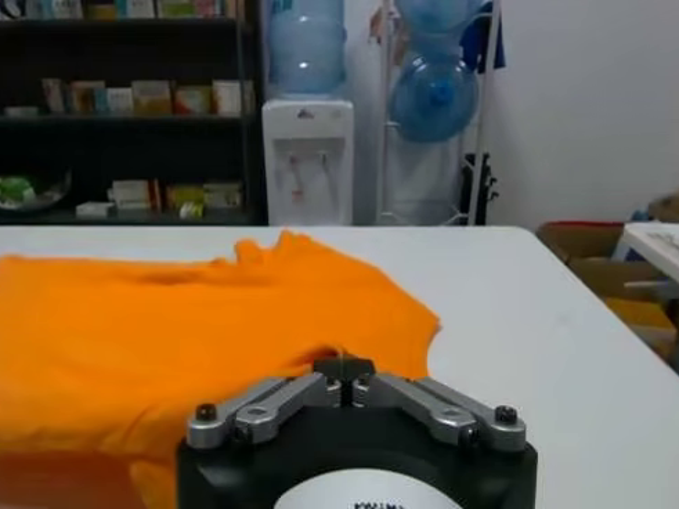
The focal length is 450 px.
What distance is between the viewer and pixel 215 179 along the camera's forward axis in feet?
6.162

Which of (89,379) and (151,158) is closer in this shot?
(89,379)

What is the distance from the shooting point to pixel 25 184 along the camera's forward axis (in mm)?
1663

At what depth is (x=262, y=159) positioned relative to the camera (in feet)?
5.865

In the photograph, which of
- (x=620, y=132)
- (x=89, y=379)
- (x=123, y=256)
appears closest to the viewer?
(x=89, y=379)

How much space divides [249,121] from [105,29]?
0.675m

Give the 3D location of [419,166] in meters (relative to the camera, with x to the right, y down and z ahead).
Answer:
(0.329, -0.363, 1.894)

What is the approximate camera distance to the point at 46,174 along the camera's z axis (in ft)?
6.113

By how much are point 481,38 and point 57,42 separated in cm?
156.2

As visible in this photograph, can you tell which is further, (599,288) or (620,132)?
(620,132)

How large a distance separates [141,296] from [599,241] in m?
1.954

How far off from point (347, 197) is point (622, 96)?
1.174 meters

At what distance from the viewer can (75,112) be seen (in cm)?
168.1

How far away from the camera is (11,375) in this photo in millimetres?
364

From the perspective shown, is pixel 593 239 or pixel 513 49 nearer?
pixel 513 49

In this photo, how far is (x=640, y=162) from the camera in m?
1.905

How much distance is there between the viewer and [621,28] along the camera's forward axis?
1.706 metres

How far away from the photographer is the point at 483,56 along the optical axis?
143.8cm

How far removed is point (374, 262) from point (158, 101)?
1.436 m

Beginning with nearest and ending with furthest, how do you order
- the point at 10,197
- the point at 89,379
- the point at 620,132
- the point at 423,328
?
the point at 89,379 < the point at 423,328 < the point at 10,197 < the point at 620,132

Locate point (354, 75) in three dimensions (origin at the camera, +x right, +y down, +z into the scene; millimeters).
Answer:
(56, -692, 1757)

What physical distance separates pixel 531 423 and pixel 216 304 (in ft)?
1.032

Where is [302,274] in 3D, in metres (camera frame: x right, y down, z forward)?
(-0.045, 0.024, 0.536)
